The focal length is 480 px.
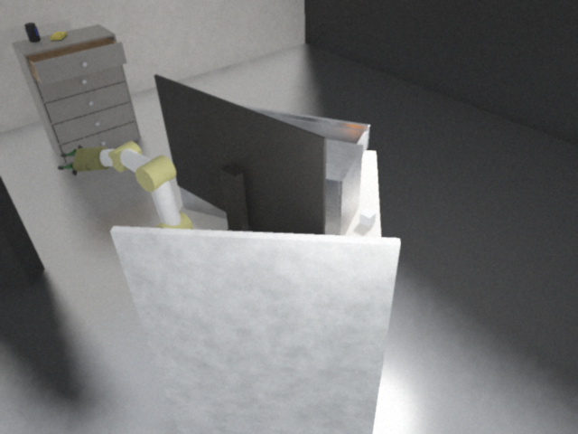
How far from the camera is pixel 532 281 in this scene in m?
2.16

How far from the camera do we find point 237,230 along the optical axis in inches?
49.37

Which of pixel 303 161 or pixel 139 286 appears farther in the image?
pixel 139 286

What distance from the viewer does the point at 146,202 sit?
9.023 ft

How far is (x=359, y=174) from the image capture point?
4.594 ft

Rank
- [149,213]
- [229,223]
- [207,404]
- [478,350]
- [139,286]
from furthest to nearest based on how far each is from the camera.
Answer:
[149,213]
[478,350]
[207,404]
[229,223]
[139,286]

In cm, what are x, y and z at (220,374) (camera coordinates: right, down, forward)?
(-19.7, 45.5, 138.5)

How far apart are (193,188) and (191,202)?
13.6 cm

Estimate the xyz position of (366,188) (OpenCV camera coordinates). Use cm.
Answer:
(25.3, -9.3, 157.2)

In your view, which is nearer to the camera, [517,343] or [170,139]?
[170,139]

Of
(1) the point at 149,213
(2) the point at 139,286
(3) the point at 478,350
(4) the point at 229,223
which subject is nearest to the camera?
(2) the point at 139,286

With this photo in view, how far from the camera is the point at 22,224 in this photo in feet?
7.06

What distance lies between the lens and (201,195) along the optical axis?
1.35 metres

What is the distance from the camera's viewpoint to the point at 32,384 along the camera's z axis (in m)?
1.83

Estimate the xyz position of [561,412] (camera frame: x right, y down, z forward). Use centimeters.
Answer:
(94.8, 68.1, 166.9)

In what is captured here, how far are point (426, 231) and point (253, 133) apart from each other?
163.5 cm

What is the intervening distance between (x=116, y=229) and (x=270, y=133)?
0.41m

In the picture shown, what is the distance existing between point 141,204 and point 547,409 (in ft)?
7.14

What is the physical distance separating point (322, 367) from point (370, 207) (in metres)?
0.50

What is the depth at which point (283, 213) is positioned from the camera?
112.9cm

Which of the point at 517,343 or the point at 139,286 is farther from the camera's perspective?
the point at 517,343

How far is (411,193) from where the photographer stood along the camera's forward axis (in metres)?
2.74

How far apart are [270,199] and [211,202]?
0.26 metres
